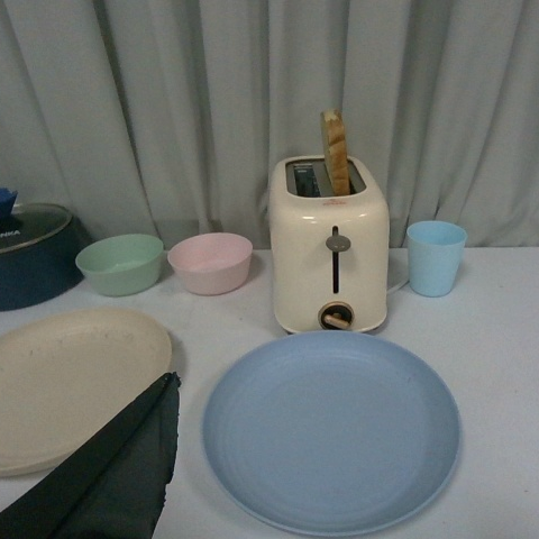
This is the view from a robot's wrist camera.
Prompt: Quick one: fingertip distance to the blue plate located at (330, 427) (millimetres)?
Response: Distance is 331 millimetres.

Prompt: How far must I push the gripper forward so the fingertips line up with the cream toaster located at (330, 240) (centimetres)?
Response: The cream toaster located at (330, 240): 32.5 centimetres.

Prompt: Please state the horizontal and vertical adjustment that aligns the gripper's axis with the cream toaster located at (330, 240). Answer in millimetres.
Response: It's 14 millimetres right and 123 millimetres down in the gripper's frame.

